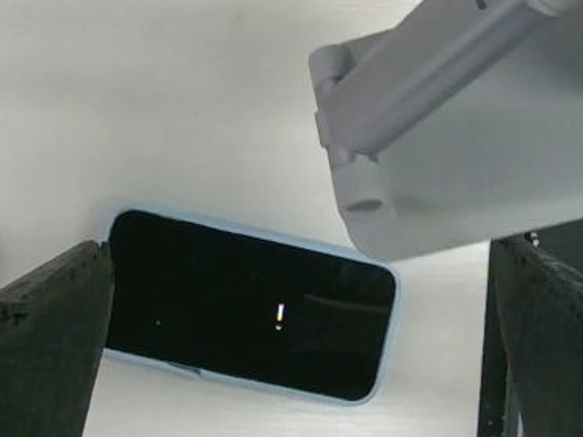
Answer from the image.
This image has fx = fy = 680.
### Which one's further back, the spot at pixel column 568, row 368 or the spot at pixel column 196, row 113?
When the spot at pixel column 568, row 368 and the spot at pixel column 196, row 113 are compared by camera distance, the farther is the spot at pixel column 196, row 113.

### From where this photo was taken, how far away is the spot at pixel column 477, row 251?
In camera coordinates, the spot at pixel column 477, row 251 has a depth of 35.9cm.

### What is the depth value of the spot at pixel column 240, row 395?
The spot at pixel column 240, row 395 lies at roughly 35.1cm from the camera.

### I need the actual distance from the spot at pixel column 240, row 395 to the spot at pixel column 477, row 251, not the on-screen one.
The distance separating the spot at pixel column 240, row 395 and the spot at pixel column 477, row 251 is roughly 14.4cm.

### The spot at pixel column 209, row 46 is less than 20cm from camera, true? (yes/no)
No

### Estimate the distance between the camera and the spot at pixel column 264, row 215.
The distance between the lens and the spot at pixel column 264, row 215 is 35.1cm.

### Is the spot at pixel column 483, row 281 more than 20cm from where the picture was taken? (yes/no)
Yes

